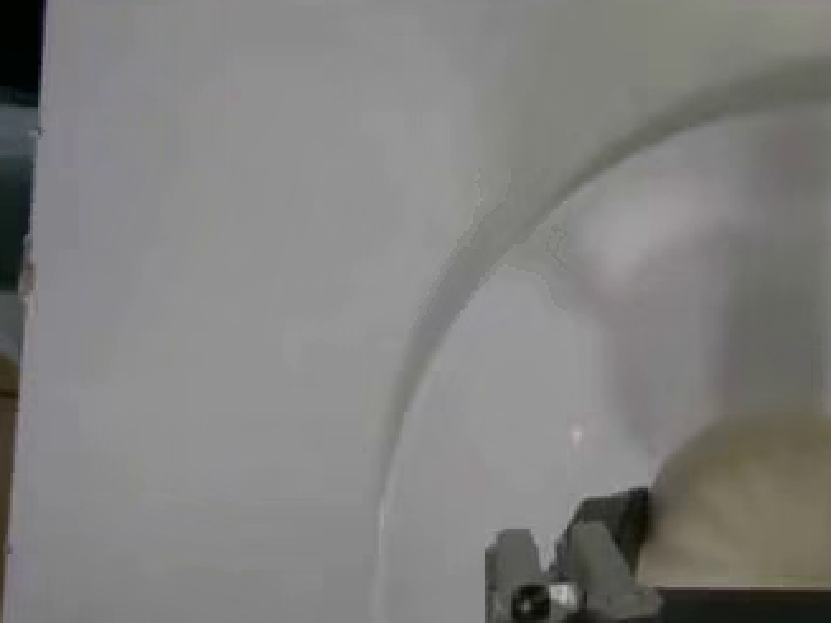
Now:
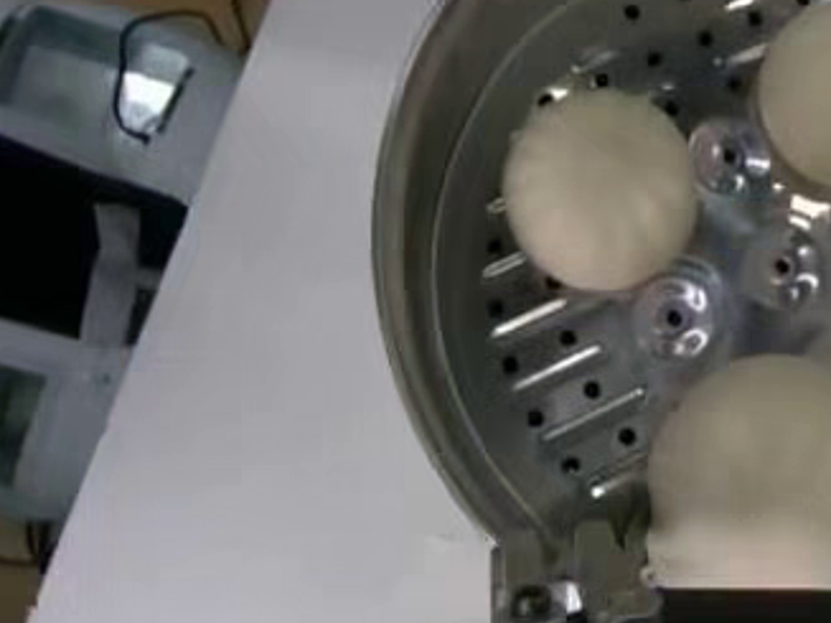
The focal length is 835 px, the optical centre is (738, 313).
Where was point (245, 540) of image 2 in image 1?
[314, 16]
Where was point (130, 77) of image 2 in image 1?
out of view
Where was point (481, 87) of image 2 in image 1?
out of view
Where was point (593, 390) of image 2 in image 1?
out of view
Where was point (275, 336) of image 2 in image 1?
out of view
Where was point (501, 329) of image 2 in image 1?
out of view
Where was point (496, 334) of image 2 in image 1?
out of view
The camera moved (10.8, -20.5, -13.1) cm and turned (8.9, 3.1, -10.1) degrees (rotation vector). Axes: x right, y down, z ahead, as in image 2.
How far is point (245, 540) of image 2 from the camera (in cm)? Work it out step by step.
In image 1: (314, 16)
Lens distortion: small
Corrected for the turn = (314, 16) rotated by (-8.9, -3.1, 10.1) degrees = (325, 78)
Parallax in y = 78 - 540 = -462 px
Pixels from centre = 78 - 313 = -235 px
Depth = (focal length * move down - pixels from centre * move ahead) / parallax = (835 * (-20.5) - (-235) * (-13.1)) / (-462) = (-17117.5 - 3078.5) / (-462) = -20196 / (-462) = 43.7 cm
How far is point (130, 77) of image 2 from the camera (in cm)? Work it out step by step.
In image 1: out of view, so can't triangulate
Estimated depth: about 96.2 cm
